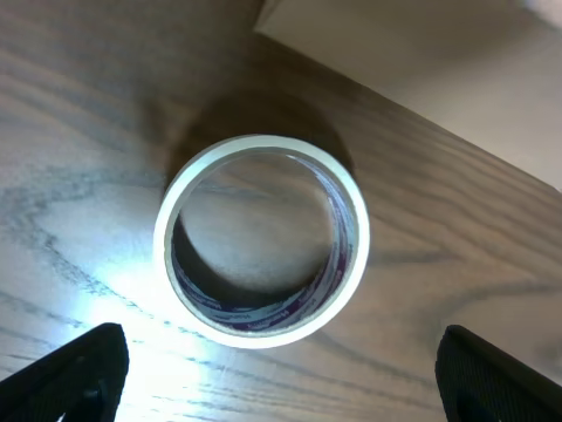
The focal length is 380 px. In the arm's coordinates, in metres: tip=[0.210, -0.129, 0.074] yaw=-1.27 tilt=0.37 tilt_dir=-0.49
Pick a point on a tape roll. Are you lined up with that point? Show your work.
Tape roll: pixel (269, 326)
Where the gripper would land: (228, 248)
Error right in the image ≈ 0.015 m
Error up in the image ≈ -0.032 m
Image right, in the arm's axes = (cos(yaw), sin(yaw)) = (cos(-1.27), sin(-1.27)) = (0.296, -0.955)
Image up, in the arm's axes = (-sin(yaw), cos(yaw)) = (0.955, 0.296)
Move = error right × image right + error up × image up = 0.015 × (0.296, -0.955) + (-0.032) × (0.955, 0.296) = (-0.026, -0.024) m
Goal = tip + move = (0.210, -0.129) + (-0.026, -0.024) = (0.184, -0.153) m
Distance to move = √((-0.026)² + (-0.024)²) = 0.035 m
Lined up (within 0.02 m)? 0.035 ≥ 0.02, so no
